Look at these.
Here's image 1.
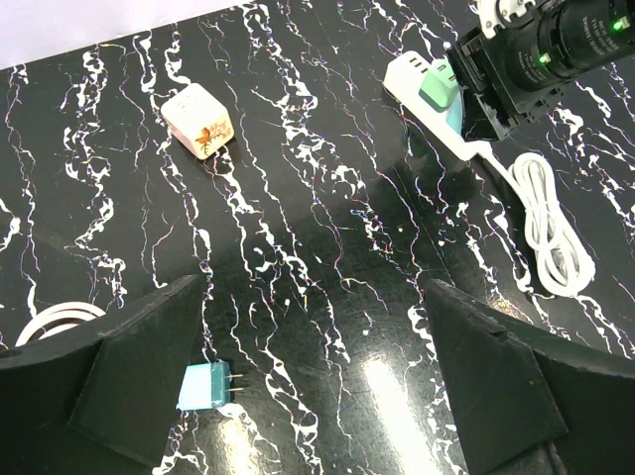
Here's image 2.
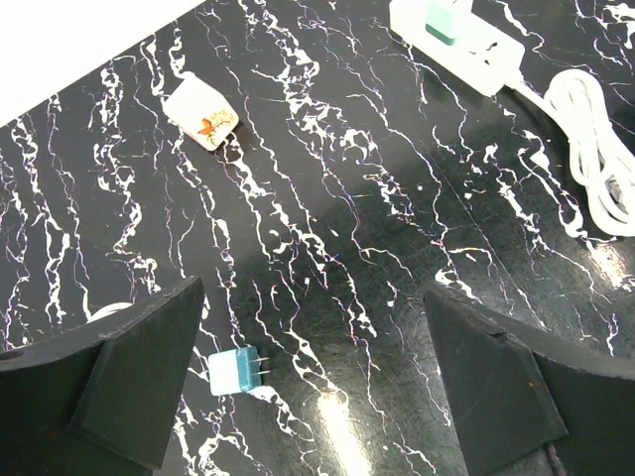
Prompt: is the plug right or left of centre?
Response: right

